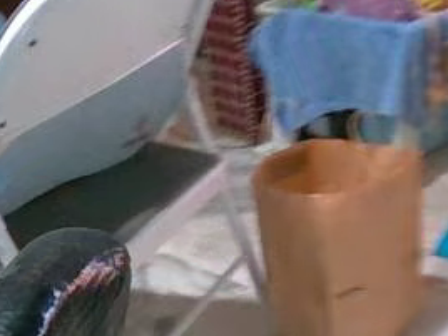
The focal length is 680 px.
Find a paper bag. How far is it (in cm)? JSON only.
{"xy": [338, 203], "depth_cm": 100.2}
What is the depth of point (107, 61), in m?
0.808
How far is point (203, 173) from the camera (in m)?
1.010
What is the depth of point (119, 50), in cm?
82.0
